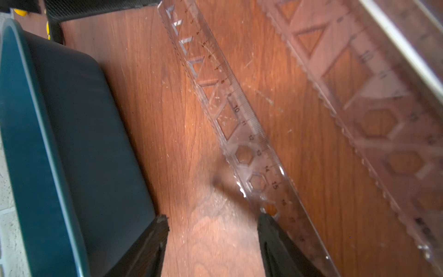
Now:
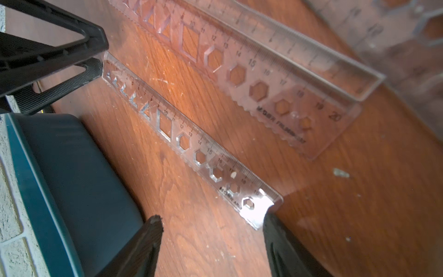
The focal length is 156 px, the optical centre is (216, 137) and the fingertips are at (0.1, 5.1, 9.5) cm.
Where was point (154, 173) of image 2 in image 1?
[195, 189]
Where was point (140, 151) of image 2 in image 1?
[184, 155]
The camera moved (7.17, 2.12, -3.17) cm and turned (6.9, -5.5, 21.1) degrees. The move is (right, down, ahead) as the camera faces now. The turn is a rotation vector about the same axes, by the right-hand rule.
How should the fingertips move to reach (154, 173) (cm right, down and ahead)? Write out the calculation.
Match in image 1: (195, 189)
Lens distortion: small
Without the rotation = (195, 189) rotated by (-6.9, 5.5, -21.1) degrees = (234, 212)
Shift in x = 234 − 154 = 80 px
Pixels from centre = 234 − 216 = 18 px
Depth = (focal length × move right − pixels from centre × move ahead) / shift = (156 × 7.17 − 18 × (-3.17)) / 80 = (1118.52 − (-57.06)) / 80 = 1175.58 / 80 = 14.7 cm
Right of the camera ≈ -5.9 cm
Down from the camera ≈ 3.2 cm
From the fingertips = (right, down, depth) − fingertips = (-5.9, 3.2, 14.7) − (0.1, 5.1, 9.5) = (-6.0, -1.9, 5.2) cm
Would closing now pinch that exact spot? no
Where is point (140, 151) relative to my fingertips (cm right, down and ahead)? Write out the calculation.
Match in image 1: (184, 155)
Lens distortion: small
Without the rotation = (184, 155) rotated by (-6.9, 5.5, -21.1) degrees = (211, 181)
Shift in x = 211 − 140 = 71 px
Pixels from centre = 211 − 216 = -5 px
Depth = (focal length × move right − pixels from centre × move ahead) / shift = (156 × 7.17 − (-5) × (-3.17)) / 71 = (1118.52 − 15.85) / 71 = 1102.67 / 71 = 15.5 cm
Right of the camera = (x − centre x) × depth / focal length = (140 − 216) × 15.5 / 156 = -7.6 cm
Down from the camera = (y − centre y) × depth / focal length = (151 − 137) × 15.5 / 156 = 1.4 cm
From the fingertips = (right, down, depth) − fingertips = (-7.6, 1.4, 15.5) − (0.1, 5.1, 9.5) = (-7.7, -3.7, 6.0) cm
Would closing now pinch that exact spot? no
